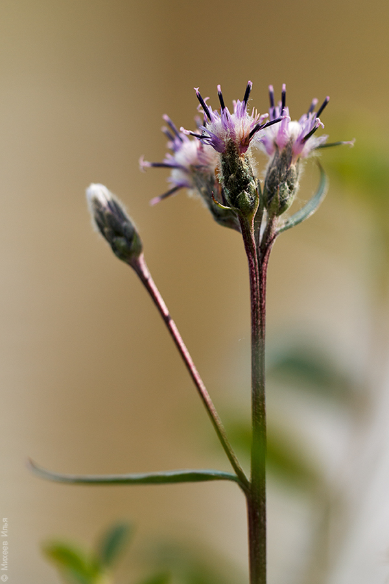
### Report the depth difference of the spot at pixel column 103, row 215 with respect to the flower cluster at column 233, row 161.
I'd say 0.023 metres.

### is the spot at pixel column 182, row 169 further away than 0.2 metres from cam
Nope.

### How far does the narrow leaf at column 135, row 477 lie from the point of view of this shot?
That's 0.100 metres.

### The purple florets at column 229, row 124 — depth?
Roughly 0.105 metres.

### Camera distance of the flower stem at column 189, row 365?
The camera is 0.106 metres from the flower stem at column 189, row 365.

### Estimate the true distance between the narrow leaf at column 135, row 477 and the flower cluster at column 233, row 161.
It comes to 0.051 metres.

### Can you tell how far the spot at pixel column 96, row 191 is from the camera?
Somewhere near 0.128 metres.

